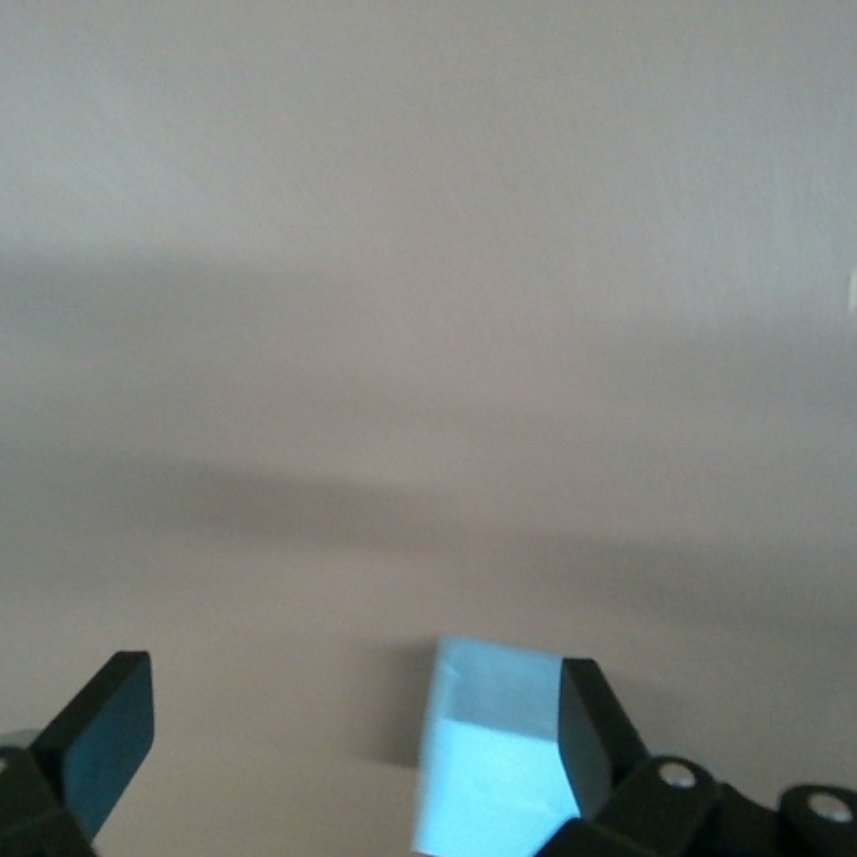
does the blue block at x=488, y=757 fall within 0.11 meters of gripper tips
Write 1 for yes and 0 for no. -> 0
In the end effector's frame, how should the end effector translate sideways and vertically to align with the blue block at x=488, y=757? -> 0.047 meters right, 0.085 meters down
